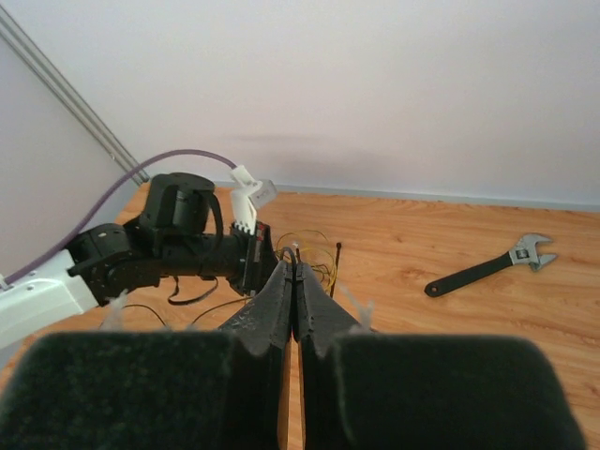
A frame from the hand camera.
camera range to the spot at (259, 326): 8.2 cm
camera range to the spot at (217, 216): 44.3 cm
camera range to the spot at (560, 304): 47.6 cm
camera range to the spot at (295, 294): 10.8 cm
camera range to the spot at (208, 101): 68.5 cm
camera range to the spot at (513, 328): 47.7 cm
